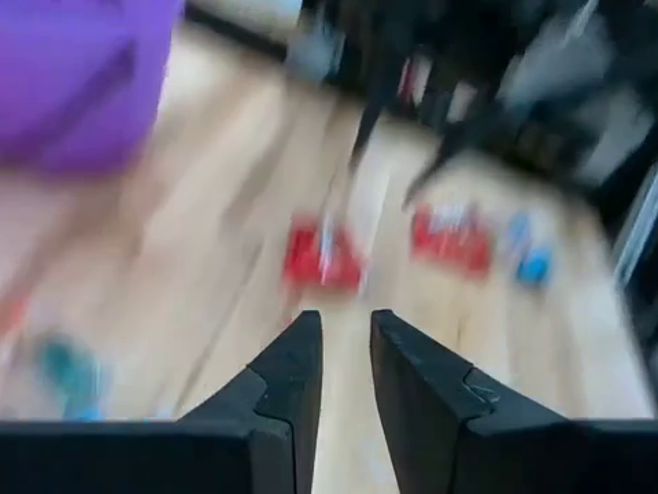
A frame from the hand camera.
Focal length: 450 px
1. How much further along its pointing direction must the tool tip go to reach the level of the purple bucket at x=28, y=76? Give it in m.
Roughly 0.180 m ahead of the tips.
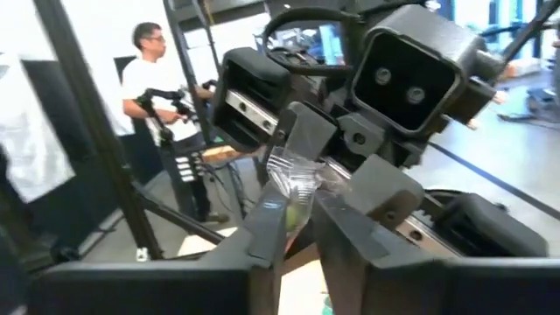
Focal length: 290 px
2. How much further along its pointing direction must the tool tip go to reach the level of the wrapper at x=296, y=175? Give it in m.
Roughly 0.020 m ahead of the tips.
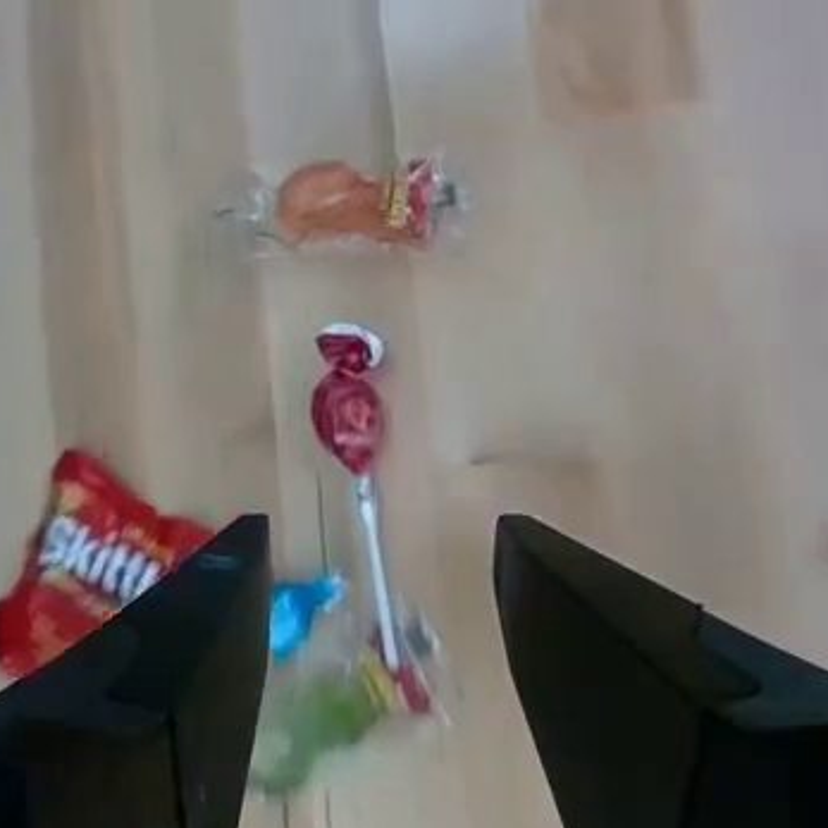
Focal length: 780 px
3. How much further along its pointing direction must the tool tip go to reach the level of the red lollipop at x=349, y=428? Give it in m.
Roughly 0.112 m ahead of the tips.
